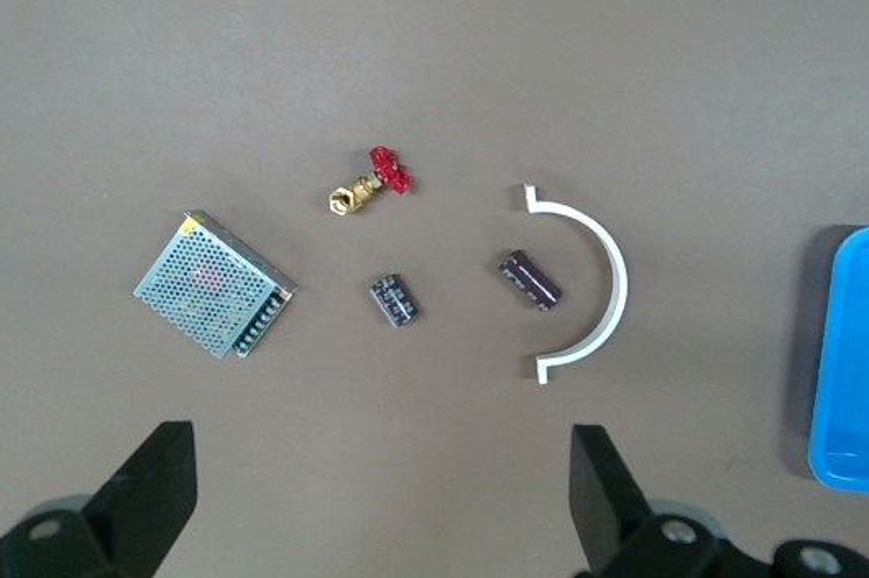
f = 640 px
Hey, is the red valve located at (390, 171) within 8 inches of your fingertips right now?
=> no
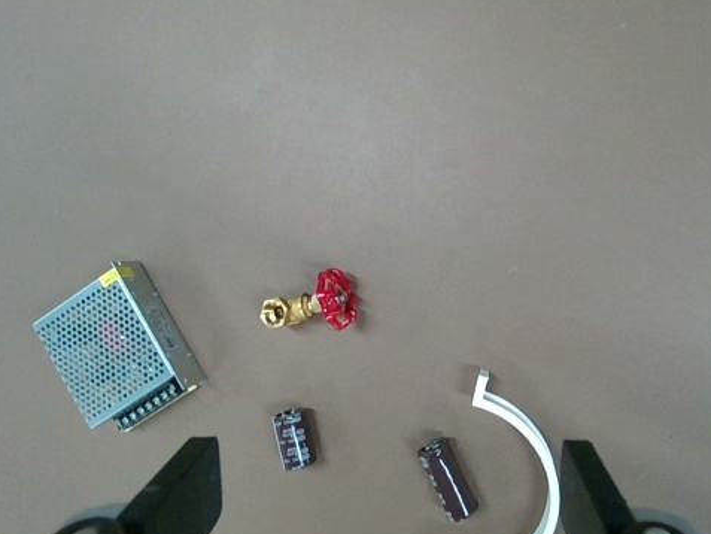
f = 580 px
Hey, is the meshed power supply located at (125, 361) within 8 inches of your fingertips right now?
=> no
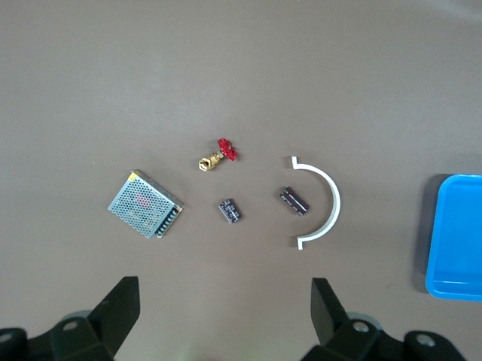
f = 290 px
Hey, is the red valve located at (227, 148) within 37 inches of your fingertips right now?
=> yes
